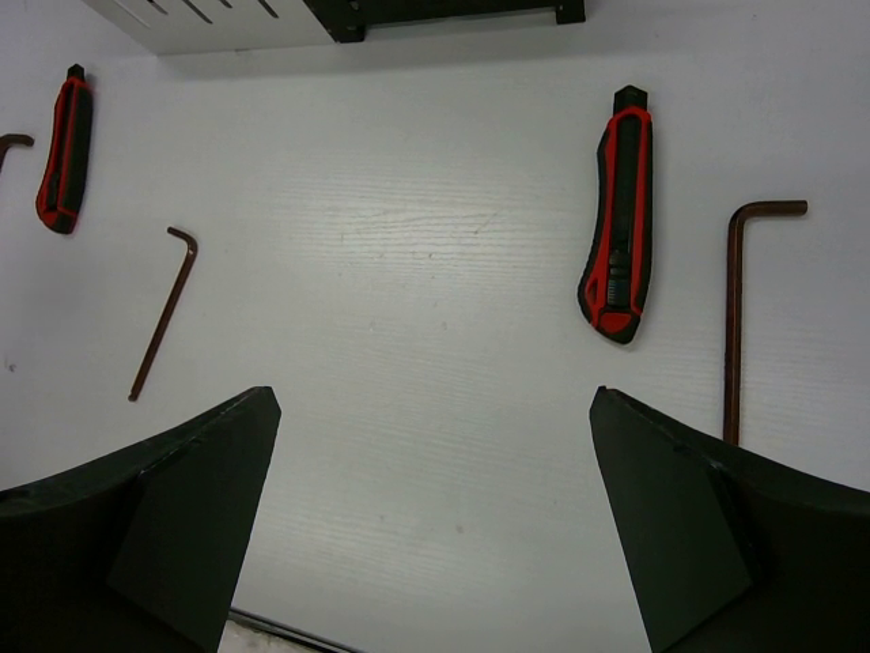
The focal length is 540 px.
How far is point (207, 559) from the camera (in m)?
0.106
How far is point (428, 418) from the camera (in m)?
0.357
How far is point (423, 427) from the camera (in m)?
0.358
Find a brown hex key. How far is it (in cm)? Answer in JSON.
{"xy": [188, 238], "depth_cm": 43.9}
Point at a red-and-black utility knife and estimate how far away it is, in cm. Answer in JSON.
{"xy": [615, 285], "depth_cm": 31.3}
